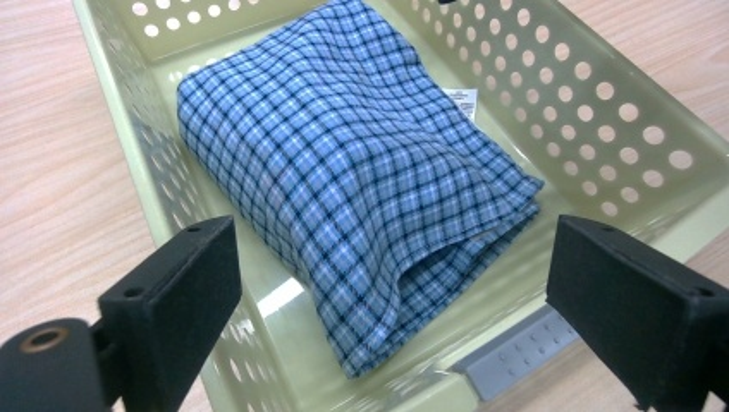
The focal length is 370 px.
Can you estimate how far the pale green perforated basket at (621, 139) is from the folded blue checked cloth at (351, 172)?
1: 275 mm
2: 134 mm
3: 1154 mm
4: 563 mm
Answer: 2
In the actual world, the surface at (514, 31) is how far from the surface at (411, 392)?
1: 104 mm
2: 197 mm
Answer: 2
Find which of the surface at (514, 31) and the folded blue checked cloth at (351, 172) lies farther from the camera.
1: the surface at (514, 31)
2: the folded blue checked cloth at (351, 172)
Answer: 1
